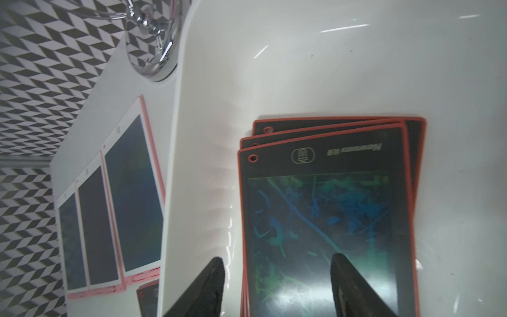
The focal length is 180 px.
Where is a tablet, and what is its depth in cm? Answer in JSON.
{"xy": [326, 192], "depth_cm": 13.5}
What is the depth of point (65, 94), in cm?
43.6
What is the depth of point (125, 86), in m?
0.331
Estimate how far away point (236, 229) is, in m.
0.198
